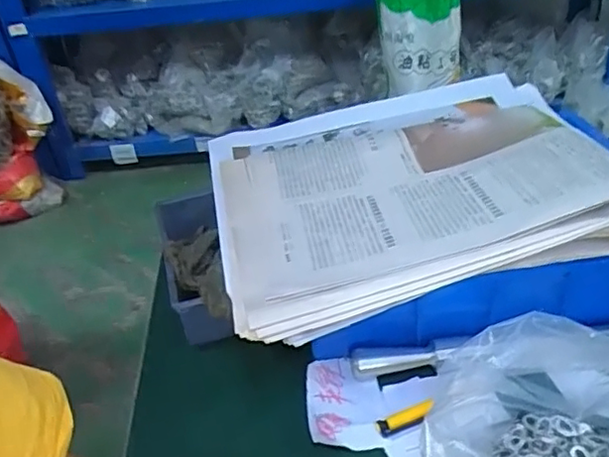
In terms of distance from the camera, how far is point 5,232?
2.13 meters

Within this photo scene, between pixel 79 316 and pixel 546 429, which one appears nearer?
pixel 546 429

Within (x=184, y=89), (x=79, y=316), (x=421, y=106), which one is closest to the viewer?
(x=421, y=106)

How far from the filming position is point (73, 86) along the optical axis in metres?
2.34

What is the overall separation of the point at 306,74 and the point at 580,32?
2.860 feet

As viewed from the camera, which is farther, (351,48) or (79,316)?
(351,48)

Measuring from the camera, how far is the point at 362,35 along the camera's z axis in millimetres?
1877

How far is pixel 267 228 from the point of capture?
44.4 cm

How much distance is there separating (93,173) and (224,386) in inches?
81.09

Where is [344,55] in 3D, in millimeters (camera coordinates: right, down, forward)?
(134, -580, 1945)

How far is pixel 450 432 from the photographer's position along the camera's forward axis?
0.39m

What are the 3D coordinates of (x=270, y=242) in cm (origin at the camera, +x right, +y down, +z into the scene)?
(-2.4, 1.0, 42.8)

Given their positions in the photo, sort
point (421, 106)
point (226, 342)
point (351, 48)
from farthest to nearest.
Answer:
point (351, 48), point (421, 106), point (226, 342)

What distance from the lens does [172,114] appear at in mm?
2268

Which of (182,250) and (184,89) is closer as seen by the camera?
(182,250)

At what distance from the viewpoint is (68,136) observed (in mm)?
2349

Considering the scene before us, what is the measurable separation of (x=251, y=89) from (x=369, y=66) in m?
0.45

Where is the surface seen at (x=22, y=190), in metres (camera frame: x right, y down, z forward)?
(-0.995, -0.135, 2.121)

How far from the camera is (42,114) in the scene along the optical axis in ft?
7.14

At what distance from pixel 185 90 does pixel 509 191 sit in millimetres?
1924

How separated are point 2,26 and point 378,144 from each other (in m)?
2.30

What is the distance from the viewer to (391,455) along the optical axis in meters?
0.40

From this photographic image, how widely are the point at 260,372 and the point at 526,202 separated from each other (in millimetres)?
238
